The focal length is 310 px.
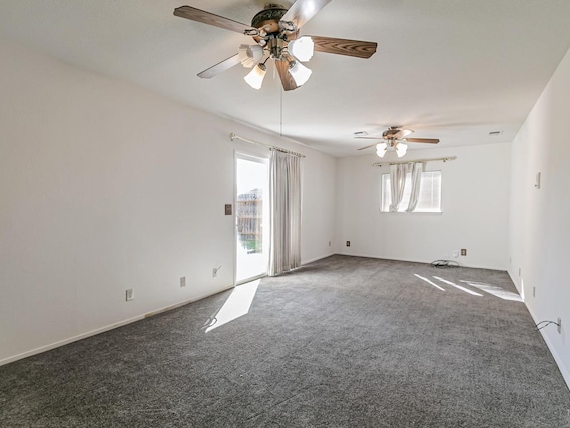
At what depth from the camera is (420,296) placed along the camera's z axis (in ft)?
14.0

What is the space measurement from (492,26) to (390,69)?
83cm

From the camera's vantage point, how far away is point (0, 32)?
7.39 ft

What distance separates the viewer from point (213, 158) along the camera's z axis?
168 inches

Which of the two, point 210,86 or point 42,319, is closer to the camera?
point 42,319

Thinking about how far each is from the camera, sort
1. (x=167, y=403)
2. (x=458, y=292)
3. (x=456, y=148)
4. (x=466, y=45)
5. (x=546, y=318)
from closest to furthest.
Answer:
(x=167, y=403) → (x=466, y=45) → (x=546, y=318) → (x=458, y=292) → (x=456, y=148)

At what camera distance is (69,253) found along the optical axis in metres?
2.76

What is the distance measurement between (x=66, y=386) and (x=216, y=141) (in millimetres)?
3160

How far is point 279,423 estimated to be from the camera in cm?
176

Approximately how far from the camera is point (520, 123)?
179 inches

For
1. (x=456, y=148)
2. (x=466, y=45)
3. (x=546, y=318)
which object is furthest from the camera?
(x=456, y=148)

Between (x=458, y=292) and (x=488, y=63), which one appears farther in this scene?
(x=458, y=292)

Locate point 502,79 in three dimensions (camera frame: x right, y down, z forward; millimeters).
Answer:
(2103, -1299, 3030)

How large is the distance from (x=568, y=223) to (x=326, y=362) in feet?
6.77

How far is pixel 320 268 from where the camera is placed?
6075 mm

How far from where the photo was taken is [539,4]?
1891 mm

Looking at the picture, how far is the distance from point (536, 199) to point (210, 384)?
370 centimetres

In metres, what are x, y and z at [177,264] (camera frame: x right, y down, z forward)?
(-1.32, 0.61, 3.79)

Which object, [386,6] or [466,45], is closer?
[386,6]

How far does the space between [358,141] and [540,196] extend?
10.4ft

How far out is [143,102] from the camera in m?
3.37

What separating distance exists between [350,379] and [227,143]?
135 inches

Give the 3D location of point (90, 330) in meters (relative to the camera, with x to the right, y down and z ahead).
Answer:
(-1.84, 1.10, 2.91)
